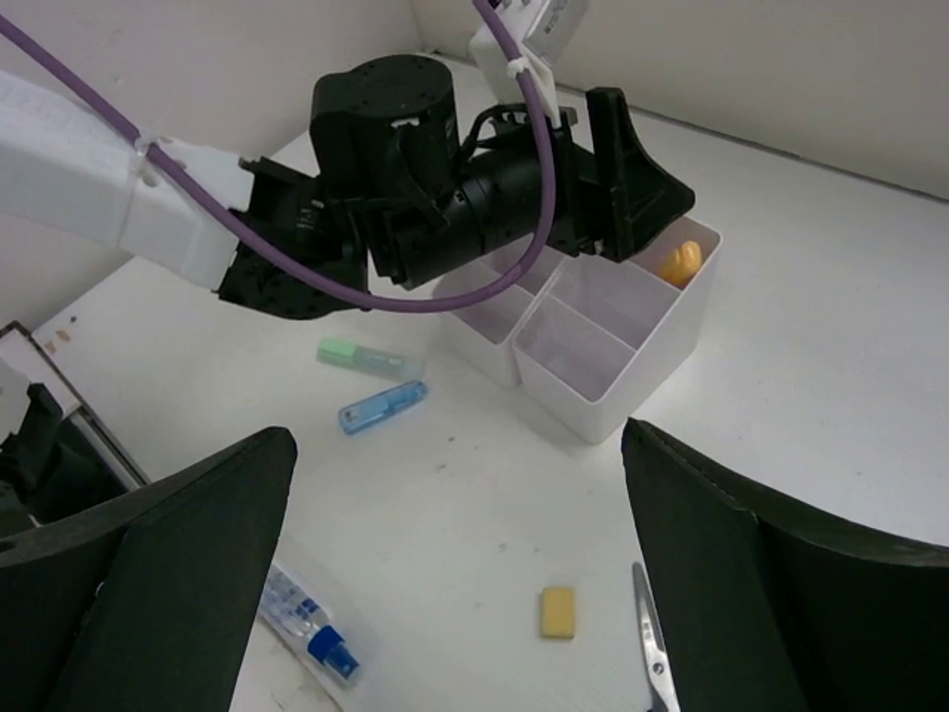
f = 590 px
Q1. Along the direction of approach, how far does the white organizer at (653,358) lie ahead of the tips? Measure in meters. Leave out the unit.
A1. 0.212

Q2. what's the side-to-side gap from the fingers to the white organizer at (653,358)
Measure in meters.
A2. 0.143 to the right

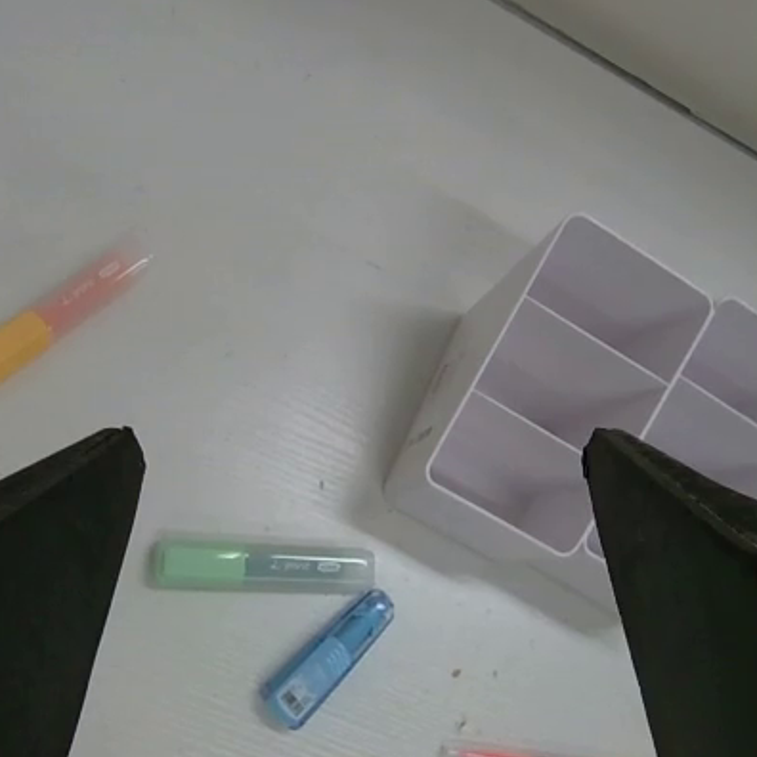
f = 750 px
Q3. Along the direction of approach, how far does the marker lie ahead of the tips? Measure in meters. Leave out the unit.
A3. 0.085

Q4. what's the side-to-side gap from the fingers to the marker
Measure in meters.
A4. 0.062 to the left

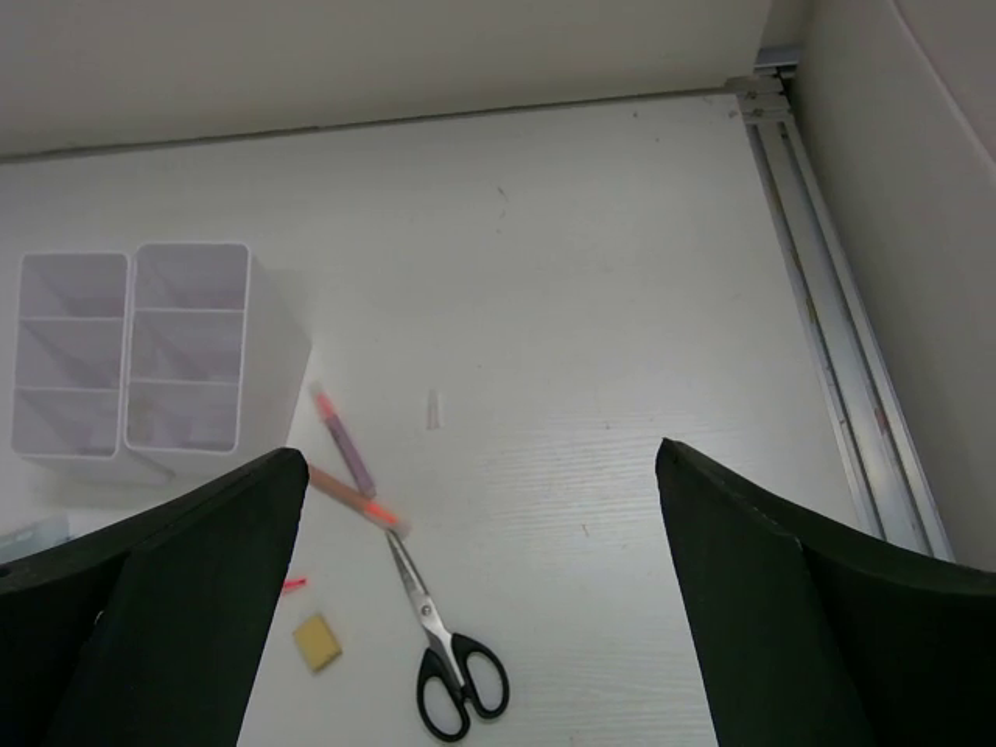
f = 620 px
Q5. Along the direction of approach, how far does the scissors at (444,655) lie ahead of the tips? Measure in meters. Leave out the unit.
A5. 0.046

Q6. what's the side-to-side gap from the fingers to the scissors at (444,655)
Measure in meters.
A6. 0.034 to the left

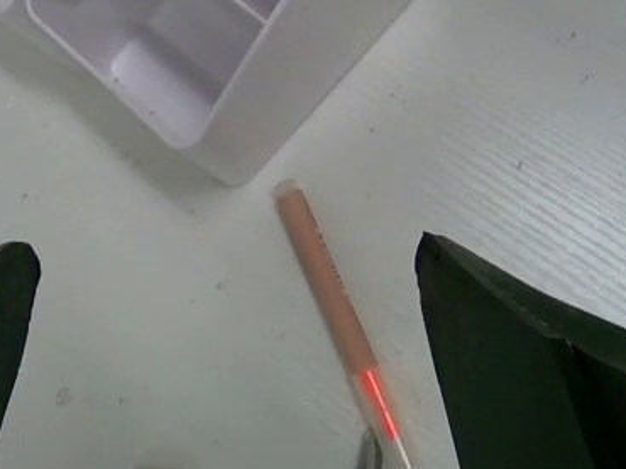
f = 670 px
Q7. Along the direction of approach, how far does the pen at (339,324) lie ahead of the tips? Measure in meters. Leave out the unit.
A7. 0.038

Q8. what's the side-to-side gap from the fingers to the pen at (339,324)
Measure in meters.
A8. 0.040 to the right

